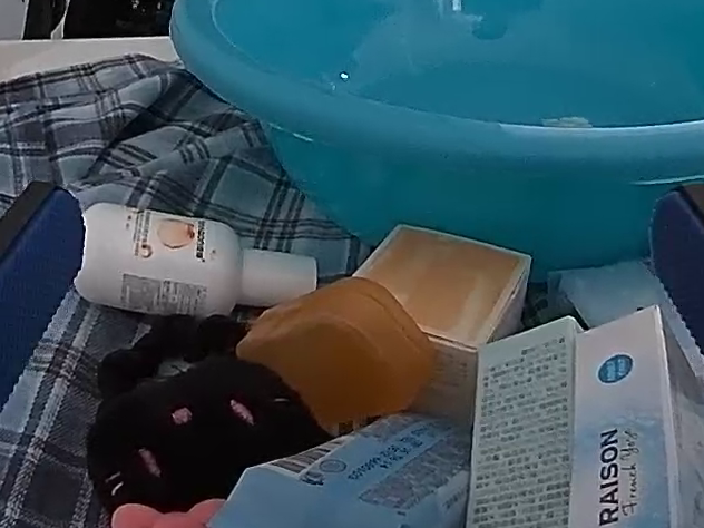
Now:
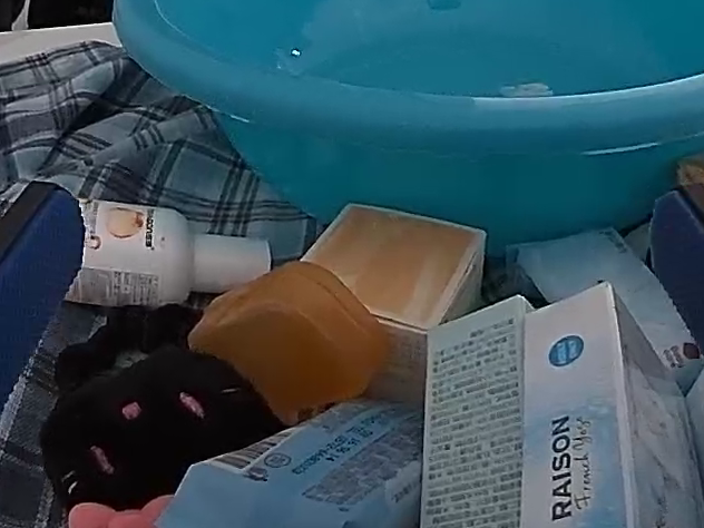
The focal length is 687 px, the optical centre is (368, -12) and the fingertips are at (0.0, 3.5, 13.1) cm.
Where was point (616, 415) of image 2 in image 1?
[663, 428]
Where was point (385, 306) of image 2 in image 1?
[435, 324]
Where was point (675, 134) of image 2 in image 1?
out of view
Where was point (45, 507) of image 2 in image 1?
[82, 508]
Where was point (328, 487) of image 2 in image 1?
[383, 491]
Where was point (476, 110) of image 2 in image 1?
[521, 139]
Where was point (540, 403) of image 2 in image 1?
[589, 417]
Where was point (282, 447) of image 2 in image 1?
[336, 453]
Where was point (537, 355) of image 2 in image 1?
[587, 372]
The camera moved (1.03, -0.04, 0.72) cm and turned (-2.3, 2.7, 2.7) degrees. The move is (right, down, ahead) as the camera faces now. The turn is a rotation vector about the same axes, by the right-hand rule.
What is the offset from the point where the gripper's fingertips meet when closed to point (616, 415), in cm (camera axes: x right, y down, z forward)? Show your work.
Match in image 1: (663, 428)
Lens distortion: too large to triangulate
Depth by eye ≈ 10.4 cm
Right of the camera ≈ 4.6 cm
Down from the camera ≈ 8.0 cm
From the fingertips = (right, down, depth) − fingertips = (4.6, 8.0, 10.4) − (0.0, 3.5, 13.1) = (4.6, 4.5, -2.7) cm
Between the fingers? no
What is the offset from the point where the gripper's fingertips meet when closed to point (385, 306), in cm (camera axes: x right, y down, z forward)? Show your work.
Match in image 1: (435, 324)
Lens distortion: too large to triangulate
Depth by eye ≈ 18.2 cm
Right of the camera ≈ 0.5 cm
Down from the camera ≈ 9.1 cm
From the fingertips = (right, down, depth) − fingertips = (0.5, 9.1, 18.2) − (0.0, 3.5, 13.1) = (0.5, 5.6, 5.1) cm
Between the fingers? no
